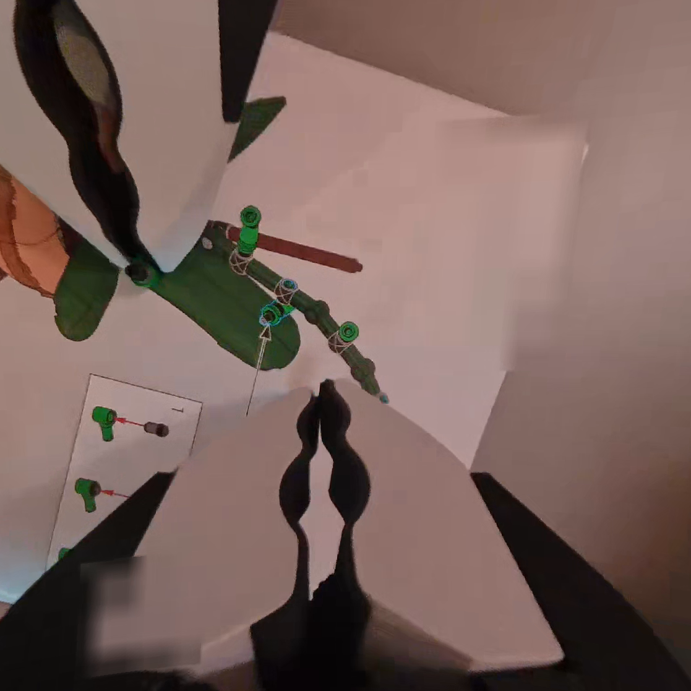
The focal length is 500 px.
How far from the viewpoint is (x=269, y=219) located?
0.161 metres

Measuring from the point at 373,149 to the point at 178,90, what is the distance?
0.068m

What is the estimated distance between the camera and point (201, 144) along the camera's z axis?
0.117m

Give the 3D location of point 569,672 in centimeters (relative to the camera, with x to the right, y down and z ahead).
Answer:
(2.8, 4.1, 5.7)

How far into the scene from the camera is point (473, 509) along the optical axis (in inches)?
3.30

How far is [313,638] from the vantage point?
0.536ft

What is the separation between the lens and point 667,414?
17.2cm

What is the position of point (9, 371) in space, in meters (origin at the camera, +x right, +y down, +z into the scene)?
(-0.107, 0.010, 0.157)

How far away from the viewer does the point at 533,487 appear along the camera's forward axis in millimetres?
170

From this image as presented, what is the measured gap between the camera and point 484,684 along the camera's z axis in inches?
2.18

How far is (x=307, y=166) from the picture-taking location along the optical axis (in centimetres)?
16.2

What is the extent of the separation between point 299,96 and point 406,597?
144mm

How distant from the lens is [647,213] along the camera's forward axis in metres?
0.169

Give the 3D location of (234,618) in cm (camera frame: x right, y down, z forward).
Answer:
(-1.5, 3.8, 6.2)
